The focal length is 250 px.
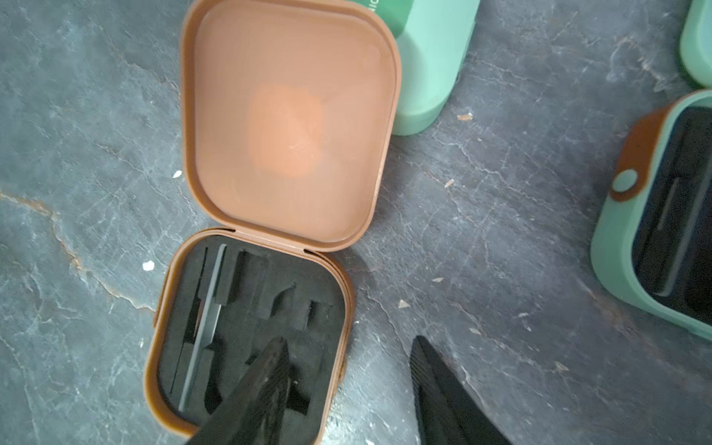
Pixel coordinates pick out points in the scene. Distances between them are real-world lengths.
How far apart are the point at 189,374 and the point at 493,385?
0.566 feet

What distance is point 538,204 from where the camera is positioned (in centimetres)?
14.6

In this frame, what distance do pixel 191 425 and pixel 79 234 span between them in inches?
5.59

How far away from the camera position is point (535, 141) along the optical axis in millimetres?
149

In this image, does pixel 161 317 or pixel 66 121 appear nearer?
pixel 161 317

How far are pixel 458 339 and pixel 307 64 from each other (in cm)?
16.0

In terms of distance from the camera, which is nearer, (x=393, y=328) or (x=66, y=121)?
(x=393, y=328)

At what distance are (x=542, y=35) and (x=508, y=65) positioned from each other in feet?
0.089

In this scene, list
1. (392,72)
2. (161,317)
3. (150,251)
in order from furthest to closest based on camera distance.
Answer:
(150,251), (161,317), (392,72)

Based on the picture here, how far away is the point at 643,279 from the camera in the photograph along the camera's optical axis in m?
0.122

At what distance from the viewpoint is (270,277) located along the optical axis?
14.2 centimetres

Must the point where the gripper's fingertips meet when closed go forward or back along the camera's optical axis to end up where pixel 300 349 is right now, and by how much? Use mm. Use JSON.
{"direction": "forward", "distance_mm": 45}

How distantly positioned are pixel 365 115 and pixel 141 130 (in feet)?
0.530

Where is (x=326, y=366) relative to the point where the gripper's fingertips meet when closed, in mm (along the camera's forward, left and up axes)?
(41, 13, -25)

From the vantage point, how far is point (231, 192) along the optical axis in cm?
14.0

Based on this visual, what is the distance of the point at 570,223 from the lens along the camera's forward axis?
143 millimetres

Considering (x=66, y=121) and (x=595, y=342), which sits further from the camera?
(x=66, y=121)

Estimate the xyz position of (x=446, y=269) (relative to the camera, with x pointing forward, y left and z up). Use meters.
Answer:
(0.148, -0.057, -0.029)

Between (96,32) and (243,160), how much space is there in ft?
0.558

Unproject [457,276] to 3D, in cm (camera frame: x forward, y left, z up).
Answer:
(14.7, -6.3, -3.3)

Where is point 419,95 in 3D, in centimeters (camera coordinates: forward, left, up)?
(13.0, -3.6, 5.9)

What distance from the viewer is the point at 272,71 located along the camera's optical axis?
0.409 feet

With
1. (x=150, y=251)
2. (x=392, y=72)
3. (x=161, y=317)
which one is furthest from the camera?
(x=150, y=251)

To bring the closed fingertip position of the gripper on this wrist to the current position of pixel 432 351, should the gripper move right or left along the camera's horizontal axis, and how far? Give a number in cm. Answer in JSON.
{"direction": "right", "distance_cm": 2.7}

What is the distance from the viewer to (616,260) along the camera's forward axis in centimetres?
12.8

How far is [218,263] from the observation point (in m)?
0.144

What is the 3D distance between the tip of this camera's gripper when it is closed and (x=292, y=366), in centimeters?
6.1
